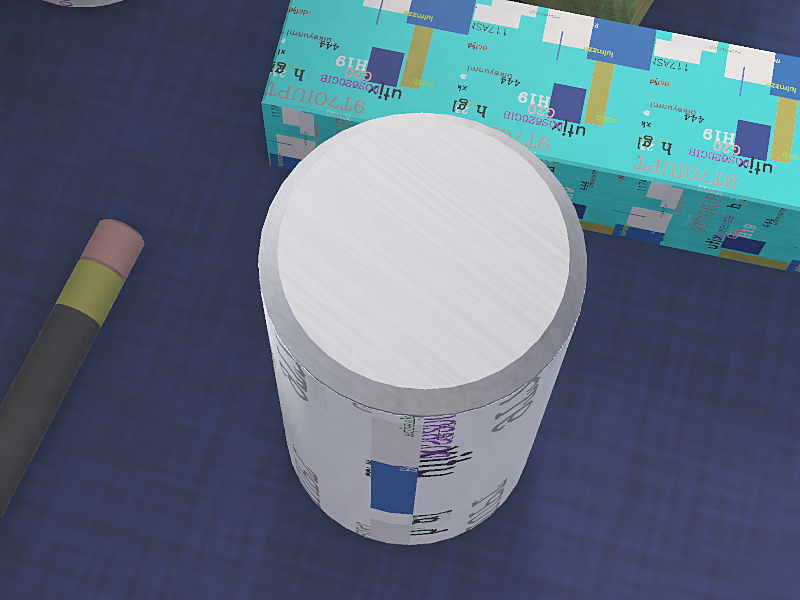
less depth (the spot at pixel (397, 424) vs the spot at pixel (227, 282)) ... the spot at pixel (397, 424)
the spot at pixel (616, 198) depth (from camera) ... 42 cm
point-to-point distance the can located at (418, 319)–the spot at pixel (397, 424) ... 2 cm
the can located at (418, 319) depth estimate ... 30 cm
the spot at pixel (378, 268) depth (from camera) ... 30 cm
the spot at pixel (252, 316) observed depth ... 43 cm
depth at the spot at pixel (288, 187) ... 31 cm
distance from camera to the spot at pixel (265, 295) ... 30 cm
